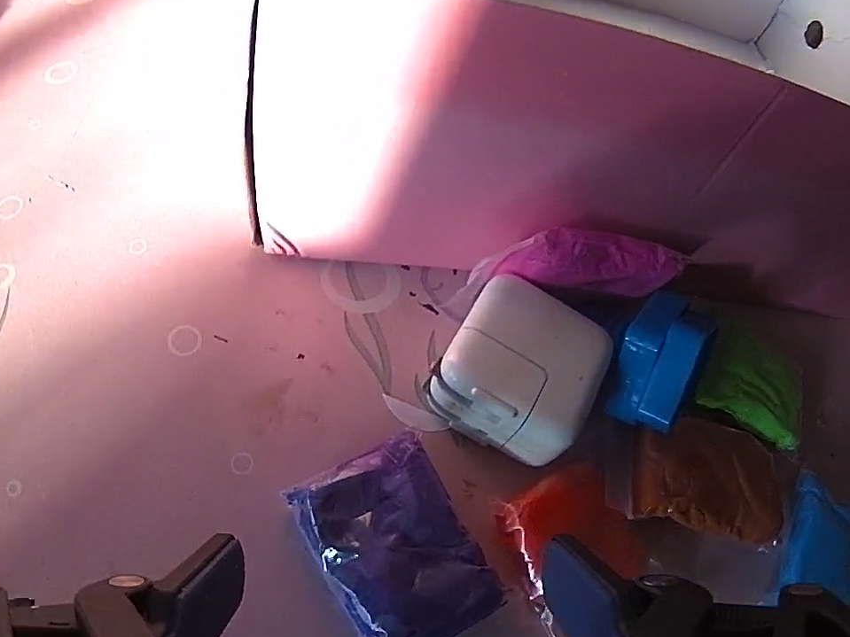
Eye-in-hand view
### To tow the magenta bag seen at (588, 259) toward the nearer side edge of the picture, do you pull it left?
No

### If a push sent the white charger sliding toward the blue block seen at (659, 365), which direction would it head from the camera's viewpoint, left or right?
Right

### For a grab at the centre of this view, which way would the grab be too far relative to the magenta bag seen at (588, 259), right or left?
Left

